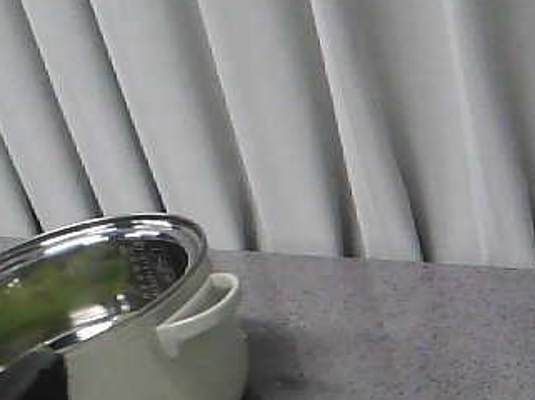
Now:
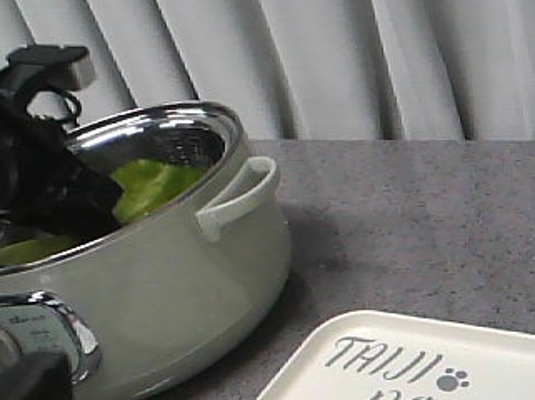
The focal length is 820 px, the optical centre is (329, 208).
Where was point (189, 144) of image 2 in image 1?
[153, 255]
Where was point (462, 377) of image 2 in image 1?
out of view
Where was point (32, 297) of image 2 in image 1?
out of view
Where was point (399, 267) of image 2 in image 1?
[354, 388]
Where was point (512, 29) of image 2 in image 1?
[470, 160]
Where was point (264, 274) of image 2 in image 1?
[220, 391]
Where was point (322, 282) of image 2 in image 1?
out of view
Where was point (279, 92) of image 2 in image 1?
[244, 205]
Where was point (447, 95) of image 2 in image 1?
[407, 218]
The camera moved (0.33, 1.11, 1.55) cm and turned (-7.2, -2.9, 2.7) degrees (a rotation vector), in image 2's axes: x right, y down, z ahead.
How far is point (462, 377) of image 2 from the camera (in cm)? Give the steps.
Match in image 1: out of view, so can't triangulate
Estimated depth ≈ 50.5 cm
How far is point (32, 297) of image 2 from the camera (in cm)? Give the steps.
Match in image 1: out of view, so can't triangulate
Estimated depth ≈ 51.2 cm
